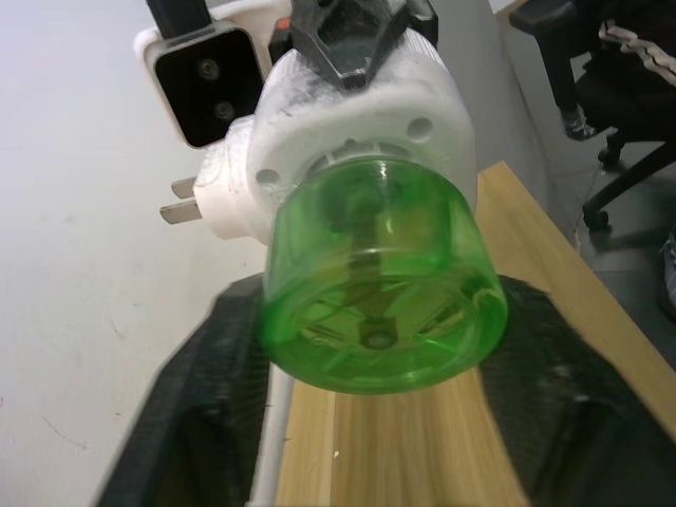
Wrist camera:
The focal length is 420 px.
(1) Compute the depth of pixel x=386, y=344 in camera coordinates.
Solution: 0.076 m
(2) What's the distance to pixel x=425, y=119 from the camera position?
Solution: 0.088 m
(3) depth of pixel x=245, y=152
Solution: 0.103 m
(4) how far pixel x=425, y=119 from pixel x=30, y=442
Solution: 0.250 m
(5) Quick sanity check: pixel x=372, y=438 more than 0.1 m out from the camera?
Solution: yes
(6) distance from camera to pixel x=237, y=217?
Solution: 0.106 m
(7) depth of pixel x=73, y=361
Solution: 0.251 m
